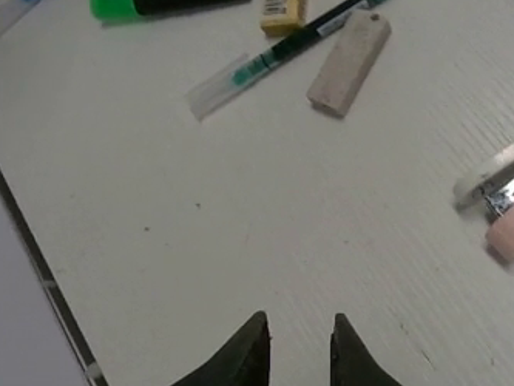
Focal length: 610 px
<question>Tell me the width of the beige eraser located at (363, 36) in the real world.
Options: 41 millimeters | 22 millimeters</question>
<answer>22 millimeters</answer>
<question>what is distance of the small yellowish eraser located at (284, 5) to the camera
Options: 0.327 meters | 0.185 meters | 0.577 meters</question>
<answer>0.327 meters</answer>
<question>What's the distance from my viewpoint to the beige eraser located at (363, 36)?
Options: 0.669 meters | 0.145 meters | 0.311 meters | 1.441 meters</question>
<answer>0.311 meters</answer>
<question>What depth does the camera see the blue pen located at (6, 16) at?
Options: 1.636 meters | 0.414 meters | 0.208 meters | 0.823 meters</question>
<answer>0.414 meters</answer>
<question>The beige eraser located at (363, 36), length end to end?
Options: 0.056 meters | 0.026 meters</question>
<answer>0.056 meters</answer>
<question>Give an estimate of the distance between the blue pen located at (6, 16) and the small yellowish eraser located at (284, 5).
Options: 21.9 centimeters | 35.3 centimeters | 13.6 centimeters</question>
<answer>21.9 centimeters</answer>
